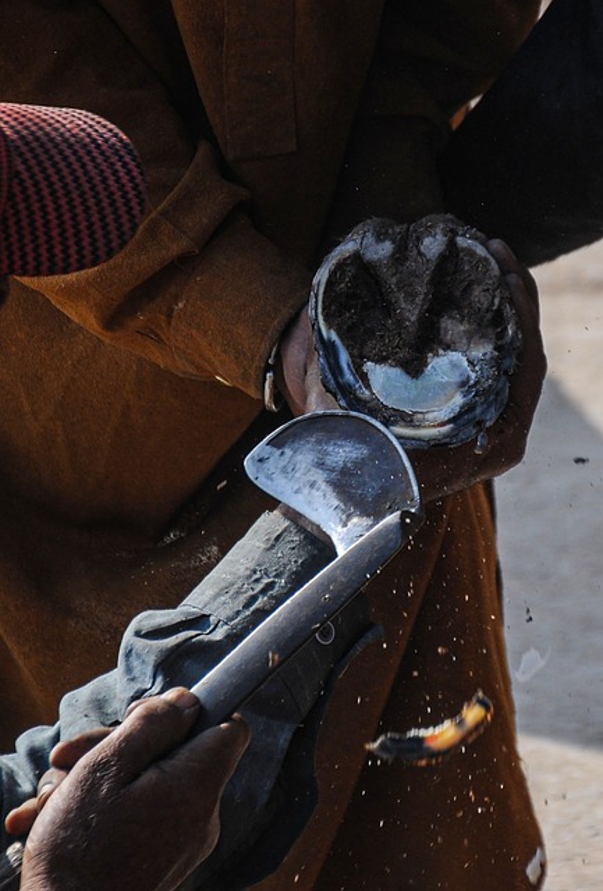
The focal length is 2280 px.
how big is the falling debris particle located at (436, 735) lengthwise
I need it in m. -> 0.08
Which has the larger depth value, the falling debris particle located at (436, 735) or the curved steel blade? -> falling debris particle
